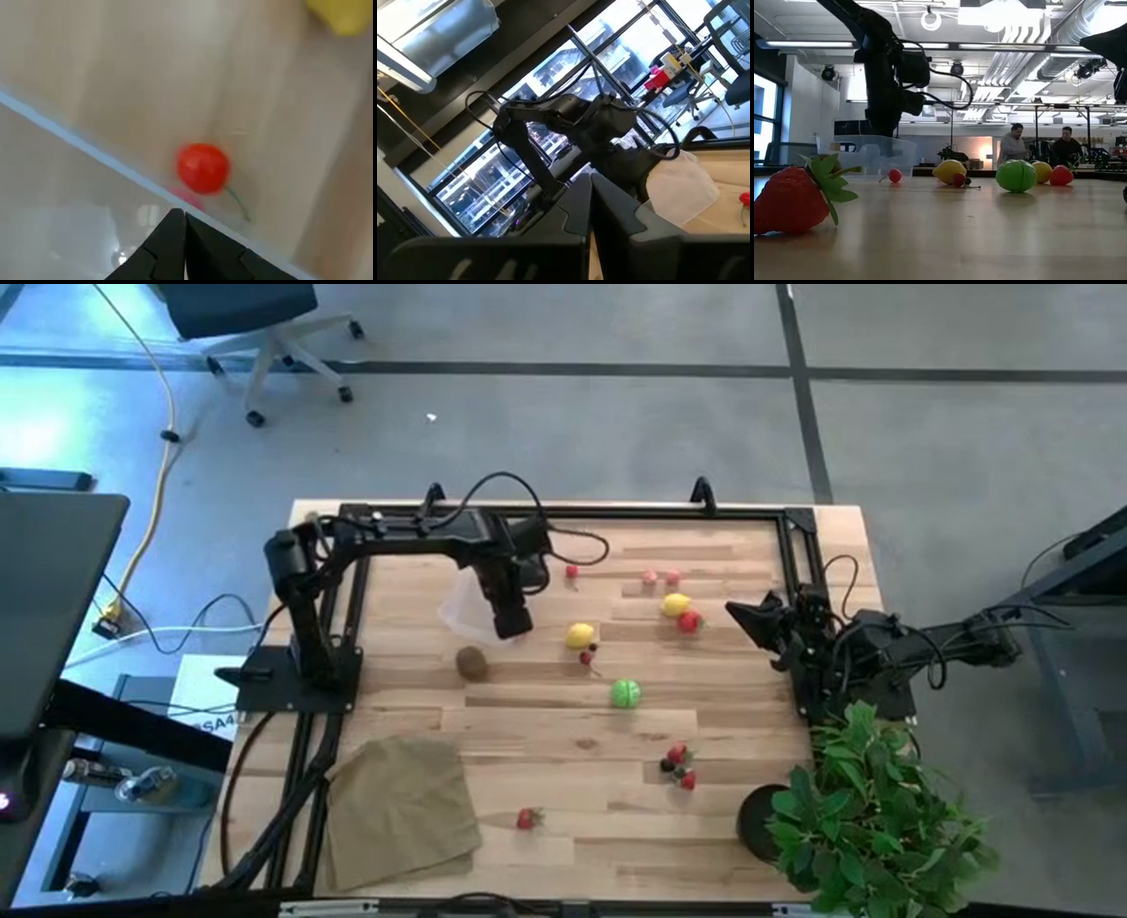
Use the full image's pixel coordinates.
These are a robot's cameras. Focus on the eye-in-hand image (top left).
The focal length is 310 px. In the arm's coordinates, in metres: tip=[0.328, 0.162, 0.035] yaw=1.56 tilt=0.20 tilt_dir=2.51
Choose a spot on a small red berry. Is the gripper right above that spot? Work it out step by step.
Small red berry: at (204, 167)
Where the gripper would land: (173, 195)
Gap right in the image: about 0.015 m
Gap up in the image: about 0.014 m
Image right, in the arm's axes = (cos(yaw), sin(yaw)) = (cos(1.56), sin(1.56)) = (0.011, 1.000)
Image up, in the arm's axes = (-sin(yaw), cos(yaw)) = (-1.000, 0.011)
Move = gap right * image right + gap up * image up = 0.015 * (0.011, 1.000) + 0.014 * (-1.000, 0.011) = (-0.014, 0.015) m
New position = tip + move = (0.328, 0.162) + (-0.014, 0.015) = (0.314, 0.177) m
Distance to move = sqrt((-0.014)^2 + 0.015^2) = 0.021 m
Lined up (within 0.02 m)? 0.021 >= 0.02, so no
